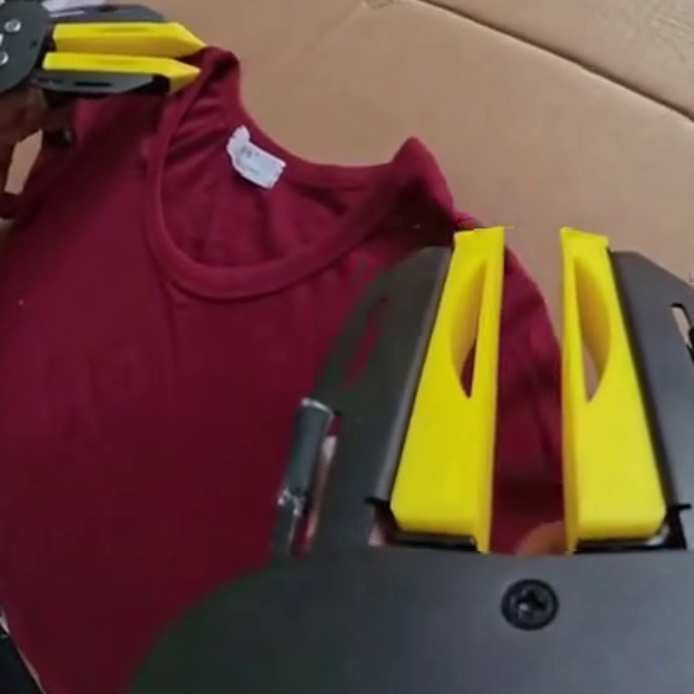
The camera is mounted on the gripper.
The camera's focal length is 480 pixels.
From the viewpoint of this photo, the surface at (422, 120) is 0.299 m away.
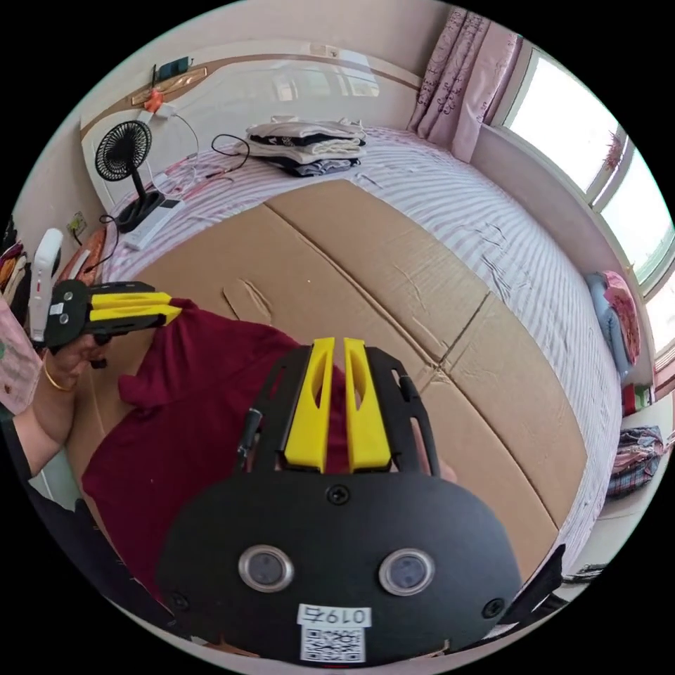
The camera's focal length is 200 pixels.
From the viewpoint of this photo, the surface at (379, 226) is 0.415 m away.
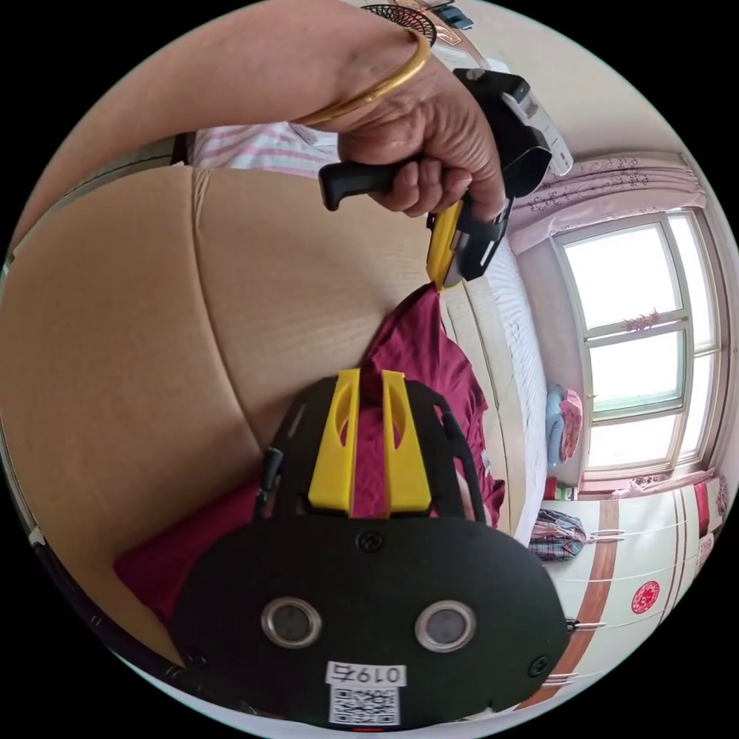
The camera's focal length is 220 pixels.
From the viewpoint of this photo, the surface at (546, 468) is 1.600 m away.
